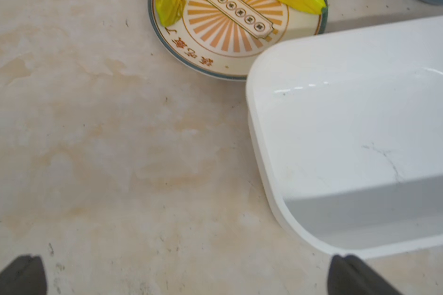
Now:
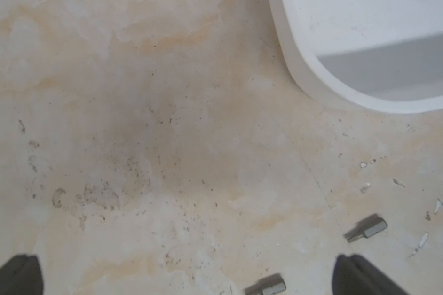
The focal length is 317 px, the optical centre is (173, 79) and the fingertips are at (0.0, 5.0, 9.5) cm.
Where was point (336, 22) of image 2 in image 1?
[304, 172]
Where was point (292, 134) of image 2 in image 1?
[276, 265]
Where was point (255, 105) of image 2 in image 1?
[246, 238]
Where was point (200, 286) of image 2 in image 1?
out of view
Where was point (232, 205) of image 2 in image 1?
out of view
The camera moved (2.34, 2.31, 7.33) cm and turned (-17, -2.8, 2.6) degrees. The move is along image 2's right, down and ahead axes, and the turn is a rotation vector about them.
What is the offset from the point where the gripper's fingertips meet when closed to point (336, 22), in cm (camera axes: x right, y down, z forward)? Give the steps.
In image 1: (304, 172)
Lens distortion: small, but non-square pixels can throw off triangulation
Estimated depth ≈ 21.5 cm
Right of the camera ≈ 11.1 cm
Down from the camera ≈ -3.6 cm
From the fingertips = (right, down, depth) - fingertips = (11.1, -3.6, 21.5) - (0.0, 5.0, 9.5) = (11.1, -8.6, 12.0) cm
Is that point where the fingertips would close? no
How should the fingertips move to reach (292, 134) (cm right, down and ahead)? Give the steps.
In image 1: (276, 265)
Lens distortion: small, but non-square pixels can throw off triangulation
Estimated depth ≈ 20.7 cm
Right of the camera ≈ 7.8 cm
Down from the camera ≈ 3.3 cm
From the fingertips = (right, down, depth) - fingertips = (7.8, 3.3, 20.7) - (0.0, 5.0, 9.5) = (7.8, -1.7, 11.2) cm
Is that point where the fingertips would close? no
